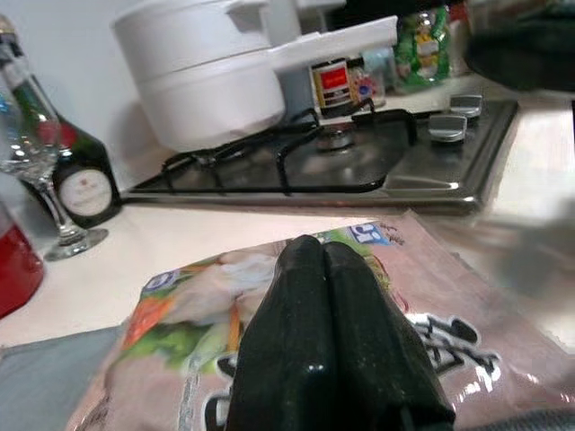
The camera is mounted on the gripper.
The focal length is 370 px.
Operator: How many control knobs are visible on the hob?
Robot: There are two control knobs visible.
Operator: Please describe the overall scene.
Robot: The photo shows a kitchen counter with a gas hob, on which cookware with a long handle is standing. A dark bottle and a clear stemmed glass stand to the left, and jars and packaging are visible behind the hob. In the foreground, dark gripper fingers extend over a plastic food bag with pictures of vegetables on it.
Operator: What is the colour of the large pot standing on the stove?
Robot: White
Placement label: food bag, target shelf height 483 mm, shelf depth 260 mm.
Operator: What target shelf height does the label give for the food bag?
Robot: 483 mm
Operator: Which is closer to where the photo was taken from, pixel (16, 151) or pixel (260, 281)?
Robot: pixel (260, 281)
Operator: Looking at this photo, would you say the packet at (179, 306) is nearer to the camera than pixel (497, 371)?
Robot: no
